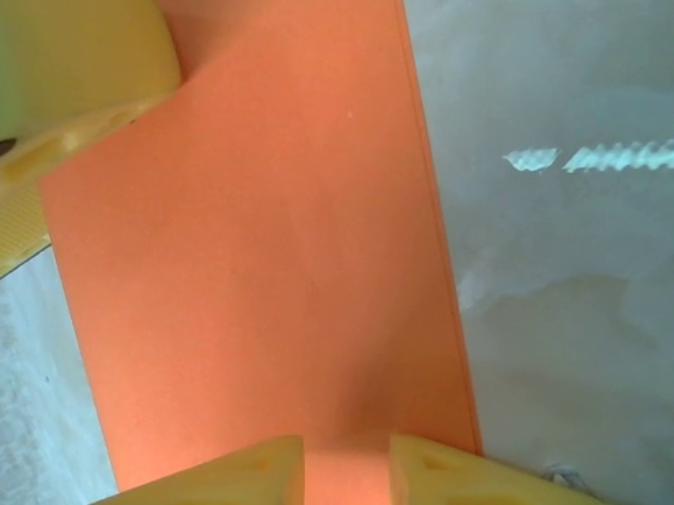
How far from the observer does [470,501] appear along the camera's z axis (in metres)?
0.069

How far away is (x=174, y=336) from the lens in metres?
0.129

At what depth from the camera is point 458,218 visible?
7.6 centimetres

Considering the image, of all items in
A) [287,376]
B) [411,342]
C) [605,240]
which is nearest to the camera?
[605,240]

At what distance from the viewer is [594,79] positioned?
0.061 m

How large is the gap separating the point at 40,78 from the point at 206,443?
0.097 metres

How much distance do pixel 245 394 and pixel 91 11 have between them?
0.079m

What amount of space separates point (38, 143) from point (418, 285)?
2.18 inches

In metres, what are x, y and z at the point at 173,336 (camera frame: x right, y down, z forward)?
(-0.039, 0.020, 0.130)

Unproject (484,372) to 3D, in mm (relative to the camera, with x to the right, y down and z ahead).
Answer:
(22, 18, 78)

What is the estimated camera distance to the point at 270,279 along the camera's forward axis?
0.345 ft

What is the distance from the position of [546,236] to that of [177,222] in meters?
0.079

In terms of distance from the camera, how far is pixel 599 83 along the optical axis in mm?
60

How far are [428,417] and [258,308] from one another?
0.041 m

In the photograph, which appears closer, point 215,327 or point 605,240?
point 605,240

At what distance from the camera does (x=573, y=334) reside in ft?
0.223

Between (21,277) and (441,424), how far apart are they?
209 mm

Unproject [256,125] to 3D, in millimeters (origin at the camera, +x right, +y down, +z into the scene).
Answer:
(-15, -23, 98)

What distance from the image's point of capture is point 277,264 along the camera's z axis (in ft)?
0.338

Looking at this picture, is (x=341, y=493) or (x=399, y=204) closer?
(x=399, y=204)

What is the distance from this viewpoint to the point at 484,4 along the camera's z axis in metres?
0.068

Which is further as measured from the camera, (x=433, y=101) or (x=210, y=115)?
(x=210, y=115)

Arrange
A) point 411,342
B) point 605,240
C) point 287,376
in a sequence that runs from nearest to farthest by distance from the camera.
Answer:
point 605,240 < point 411,342 < point 287,376
